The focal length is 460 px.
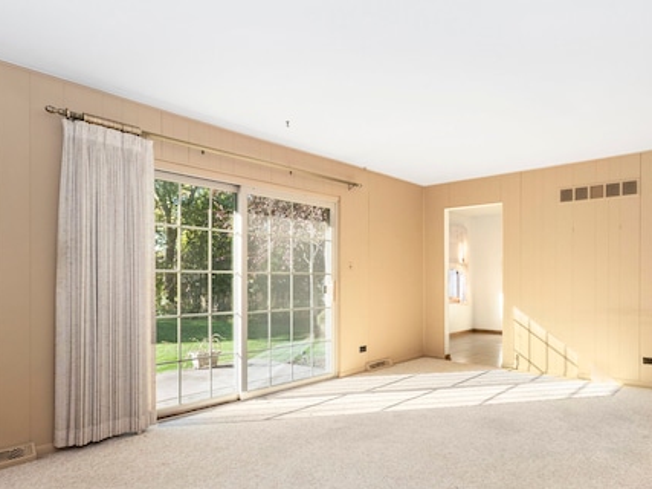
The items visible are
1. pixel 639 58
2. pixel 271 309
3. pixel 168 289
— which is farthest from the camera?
pixel 271 309

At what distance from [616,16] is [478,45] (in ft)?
2.31

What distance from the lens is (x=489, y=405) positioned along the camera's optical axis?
13.4ft

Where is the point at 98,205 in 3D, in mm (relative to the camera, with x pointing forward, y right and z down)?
(3463, -1634, -274)

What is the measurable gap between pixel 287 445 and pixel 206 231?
6.68ft

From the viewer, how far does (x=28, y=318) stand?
126 inches

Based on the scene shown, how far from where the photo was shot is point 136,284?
361 cm

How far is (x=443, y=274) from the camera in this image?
21.2 feet

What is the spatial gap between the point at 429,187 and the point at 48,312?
5.03 meters

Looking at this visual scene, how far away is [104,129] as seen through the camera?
354 cm

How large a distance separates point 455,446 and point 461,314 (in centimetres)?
643

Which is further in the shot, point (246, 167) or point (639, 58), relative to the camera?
point (246, 167)

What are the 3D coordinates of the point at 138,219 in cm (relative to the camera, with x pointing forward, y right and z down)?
(366, -143, -19)

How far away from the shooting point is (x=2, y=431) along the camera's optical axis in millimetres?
3040

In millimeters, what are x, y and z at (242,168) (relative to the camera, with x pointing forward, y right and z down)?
(4486, -787, -715)

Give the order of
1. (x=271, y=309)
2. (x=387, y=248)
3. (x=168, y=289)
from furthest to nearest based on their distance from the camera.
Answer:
(x=387, y=248), (x=271, y=309), (x=168, y=289)

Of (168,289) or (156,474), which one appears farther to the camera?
(168,289)

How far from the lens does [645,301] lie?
185 inches

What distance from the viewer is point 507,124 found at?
4028mm

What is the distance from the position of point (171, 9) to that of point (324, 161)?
2975 mm

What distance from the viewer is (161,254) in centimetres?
395

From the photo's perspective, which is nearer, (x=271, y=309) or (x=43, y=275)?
(x=43, y=275)

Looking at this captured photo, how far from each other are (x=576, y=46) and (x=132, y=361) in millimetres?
3704
